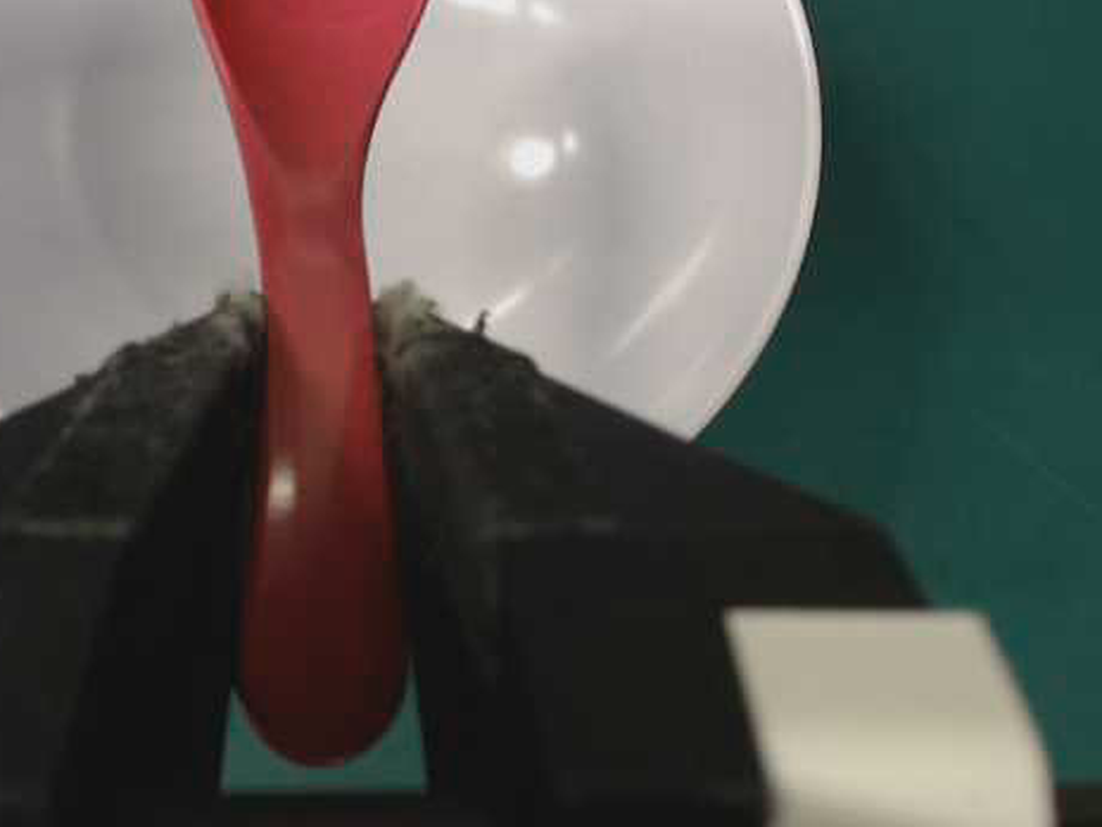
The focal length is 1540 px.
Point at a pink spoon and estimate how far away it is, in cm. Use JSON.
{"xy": [309, 17], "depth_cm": 17.3}
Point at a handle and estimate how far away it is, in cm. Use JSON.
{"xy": [321, 654], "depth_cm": 14.8}
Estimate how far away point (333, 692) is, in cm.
14.7
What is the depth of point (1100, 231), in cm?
31.7
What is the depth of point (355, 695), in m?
0.147
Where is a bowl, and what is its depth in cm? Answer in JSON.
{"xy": [594, 174], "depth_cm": 29.4}
